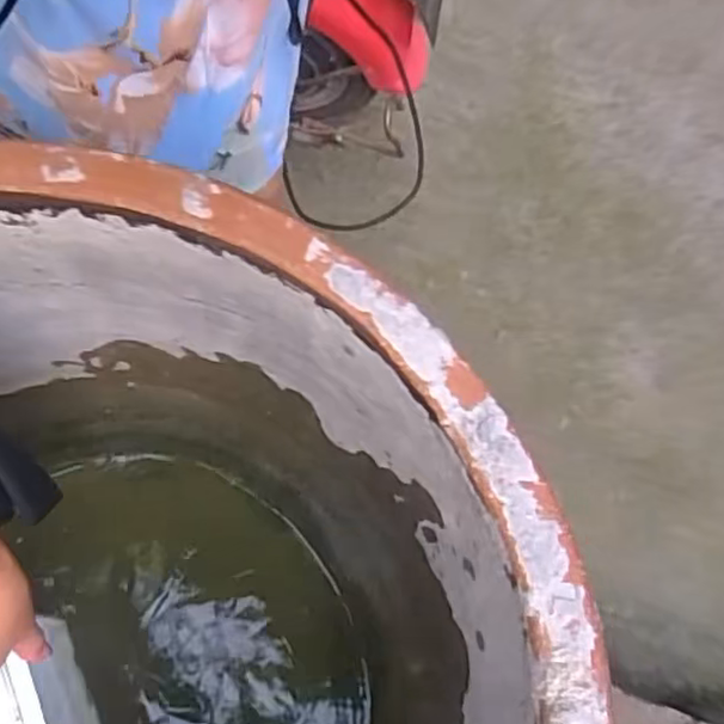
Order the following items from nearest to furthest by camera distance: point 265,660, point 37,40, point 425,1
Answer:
point 37,40
point 265,660
point 425,1

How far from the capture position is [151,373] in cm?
62.3

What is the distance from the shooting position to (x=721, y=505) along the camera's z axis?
3.791 ft

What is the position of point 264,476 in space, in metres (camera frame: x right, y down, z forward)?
(-0.094, 0.111, 0.695)

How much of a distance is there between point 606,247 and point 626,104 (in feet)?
0.896

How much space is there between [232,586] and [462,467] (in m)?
0.393

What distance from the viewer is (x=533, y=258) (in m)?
1.265

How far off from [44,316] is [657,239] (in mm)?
1075

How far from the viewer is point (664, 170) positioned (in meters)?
1.385

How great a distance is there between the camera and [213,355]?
57.6cm

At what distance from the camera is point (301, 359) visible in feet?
1.633

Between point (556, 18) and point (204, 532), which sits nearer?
point (204, 532)

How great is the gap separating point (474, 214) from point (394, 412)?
2.964ft

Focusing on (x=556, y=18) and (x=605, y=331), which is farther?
(x=556, y=18)

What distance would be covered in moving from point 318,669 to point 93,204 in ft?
1.511

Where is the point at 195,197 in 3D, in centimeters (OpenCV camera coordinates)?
(-9.2, -8.6, 41.9)

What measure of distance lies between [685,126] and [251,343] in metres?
1.163

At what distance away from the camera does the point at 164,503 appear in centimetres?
72.4

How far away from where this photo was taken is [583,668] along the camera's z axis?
344 mm

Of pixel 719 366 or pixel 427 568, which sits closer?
pixel 427 568

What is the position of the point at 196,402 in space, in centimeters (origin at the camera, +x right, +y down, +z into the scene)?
(-14.6, 3.7, 64.3)

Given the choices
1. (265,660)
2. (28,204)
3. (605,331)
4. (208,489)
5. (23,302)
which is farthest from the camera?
(605,331)

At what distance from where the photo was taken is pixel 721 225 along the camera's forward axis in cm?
133.0
